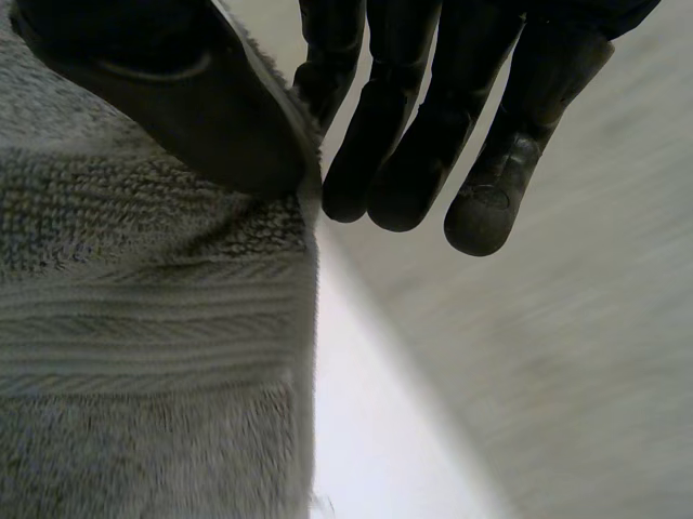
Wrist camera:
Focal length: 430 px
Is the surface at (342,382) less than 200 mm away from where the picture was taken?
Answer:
no
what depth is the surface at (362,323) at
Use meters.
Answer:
It's roughly 0.59 m from the lens.
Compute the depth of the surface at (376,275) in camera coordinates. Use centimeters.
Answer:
The surface at (376,275) sits about 62 cm away.
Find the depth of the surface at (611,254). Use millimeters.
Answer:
It's about 491 mm away.
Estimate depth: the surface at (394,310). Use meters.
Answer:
It's about 0.61 m away.
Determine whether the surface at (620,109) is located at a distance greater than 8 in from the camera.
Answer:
yes
